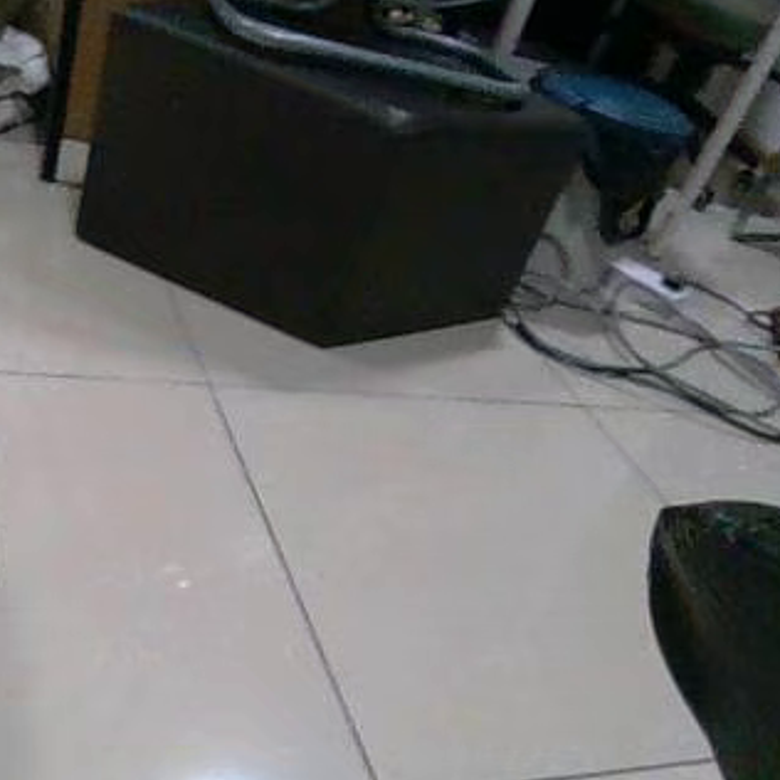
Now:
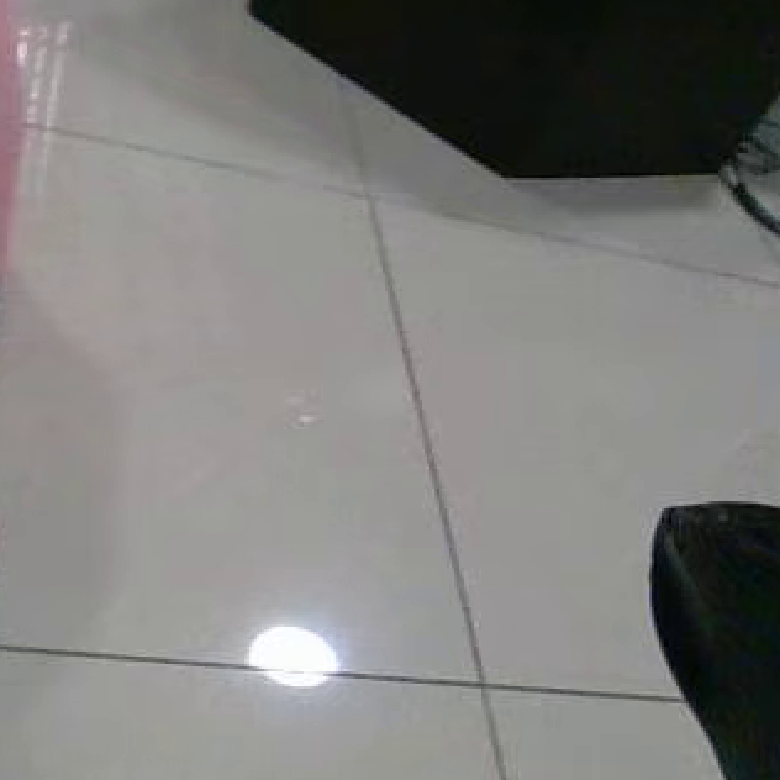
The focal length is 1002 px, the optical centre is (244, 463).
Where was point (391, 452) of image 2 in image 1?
[266, 607]
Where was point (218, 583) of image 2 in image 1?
[133, 754]
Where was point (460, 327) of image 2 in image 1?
[307, 485]
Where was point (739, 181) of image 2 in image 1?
[518, 320]
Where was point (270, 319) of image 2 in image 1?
[140, 506]
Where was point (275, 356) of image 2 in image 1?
[150, 539]
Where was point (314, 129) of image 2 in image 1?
[151, 331]
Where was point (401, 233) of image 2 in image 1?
[241, 411]
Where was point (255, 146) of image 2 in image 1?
[101, 355]
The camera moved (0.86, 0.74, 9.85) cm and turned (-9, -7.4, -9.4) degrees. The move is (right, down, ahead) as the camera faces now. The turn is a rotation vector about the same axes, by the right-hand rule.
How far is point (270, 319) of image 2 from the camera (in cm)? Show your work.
Match in image 1: (140, 506)
Lens distortion: small
Without the rotation = (140, 506) rotated by (9, 7.4, 9.4) degrees = (277, 342)
Parallax in y = 342 − 319 = 23 px
Pixels from centre = 342 − 463 = -121 px
Depth = (focal length × move down − pixels from centre × move ahead) ÷ parallax = (1002 × 0.74 − (-121) × 9.85) ÷ 23 = (741.48 − (-1191.85)) ÷ 23 = 1933.33 ÷ 23 = 84.1 cm
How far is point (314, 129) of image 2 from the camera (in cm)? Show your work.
Match in image 1: (151, 331)
Lens distortion: small
Without the rotation = (151, 331) rotated by (9, 7.4, 9.4) degrees = (316, 164)
Parallax in y = 164 − 129 = 35 px
Pixels from centre = 164 − 463 = -299 px
Depth = (focal length × move down − pixels from centre × move ahead) ÷ parallax = (1002 × 0.74 − (-299) × 9.85) ÷ 35 = (741.48 − (-2945.15)) ÷ 35 = 3686.63 ÷ 35 = 105.3 cm
